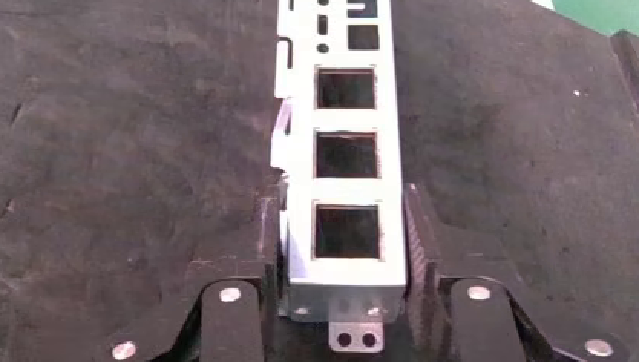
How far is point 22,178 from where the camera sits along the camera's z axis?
0.489 ft

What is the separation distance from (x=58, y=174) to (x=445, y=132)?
136mm

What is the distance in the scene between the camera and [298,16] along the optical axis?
0.618 feet

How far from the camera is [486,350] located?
0.337 ft

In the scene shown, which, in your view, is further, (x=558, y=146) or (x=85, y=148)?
(x=558, y=146)

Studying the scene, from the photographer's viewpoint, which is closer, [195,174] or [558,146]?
[195,174]

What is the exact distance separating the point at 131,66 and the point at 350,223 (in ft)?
0.239

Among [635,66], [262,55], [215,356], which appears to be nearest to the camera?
[215,356]

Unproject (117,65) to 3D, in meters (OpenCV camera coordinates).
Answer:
(-0.054, -0.031, 0.176)

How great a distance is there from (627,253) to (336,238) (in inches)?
6.38

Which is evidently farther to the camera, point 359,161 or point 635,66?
point 635,66

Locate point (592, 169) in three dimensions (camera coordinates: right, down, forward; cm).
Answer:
(11.3, -0.5, 28.1)

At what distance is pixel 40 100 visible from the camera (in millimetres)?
160

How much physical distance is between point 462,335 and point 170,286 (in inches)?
3.08

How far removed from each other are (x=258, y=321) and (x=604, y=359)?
54mm

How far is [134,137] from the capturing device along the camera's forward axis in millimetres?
170

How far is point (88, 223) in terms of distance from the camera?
0.154m

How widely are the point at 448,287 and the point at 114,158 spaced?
89mm

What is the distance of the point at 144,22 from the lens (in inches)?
7.37

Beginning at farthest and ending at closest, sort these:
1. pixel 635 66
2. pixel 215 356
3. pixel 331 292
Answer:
pixel 635 66
pixel 331 292
pixel 215 356

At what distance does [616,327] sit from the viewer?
246 mm

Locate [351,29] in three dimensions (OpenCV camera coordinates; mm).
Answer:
(9, -42, 189)

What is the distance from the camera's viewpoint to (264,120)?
7.74 inches
